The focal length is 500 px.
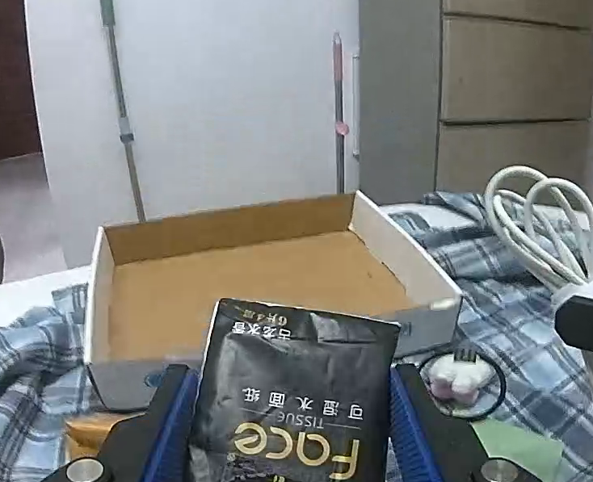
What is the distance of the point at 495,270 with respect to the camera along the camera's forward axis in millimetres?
405

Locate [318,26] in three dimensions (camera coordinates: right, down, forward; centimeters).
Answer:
(6.6, -63.2, 136.7)

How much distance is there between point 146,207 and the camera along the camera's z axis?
4.687 feet

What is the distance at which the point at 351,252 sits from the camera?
1.461 ft

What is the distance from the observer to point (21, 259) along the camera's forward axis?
2082 mm

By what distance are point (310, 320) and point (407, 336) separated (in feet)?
0.68

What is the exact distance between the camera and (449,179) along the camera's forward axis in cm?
113.1

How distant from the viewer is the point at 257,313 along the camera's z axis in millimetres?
122

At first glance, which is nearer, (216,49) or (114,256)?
(114,256)

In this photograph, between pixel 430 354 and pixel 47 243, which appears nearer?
pixel 430 354

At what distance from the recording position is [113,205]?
1.39m

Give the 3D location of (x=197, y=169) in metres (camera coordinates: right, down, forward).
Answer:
(-0.291, -0.209, 1.433)

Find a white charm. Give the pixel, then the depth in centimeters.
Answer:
(462, 382), 26.3 centimeters

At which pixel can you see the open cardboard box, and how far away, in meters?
(258, 285), 0.401 meters

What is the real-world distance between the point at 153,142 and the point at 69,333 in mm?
1114

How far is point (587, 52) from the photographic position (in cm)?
109.3

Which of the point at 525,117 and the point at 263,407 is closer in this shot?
the point at 263,407

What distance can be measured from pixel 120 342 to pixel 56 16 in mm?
1157

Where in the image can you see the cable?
(543, 220)

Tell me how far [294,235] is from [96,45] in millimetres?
1047
